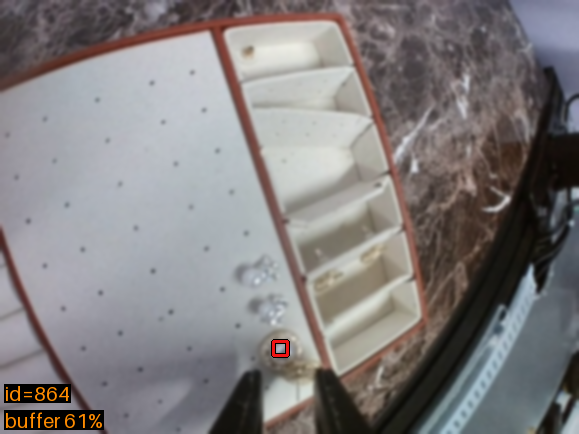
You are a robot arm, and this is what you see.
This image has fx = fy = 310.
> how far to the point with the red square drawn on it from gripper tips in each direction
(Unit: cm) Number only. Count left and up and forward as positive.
[0.3, 0.2, 1.4]
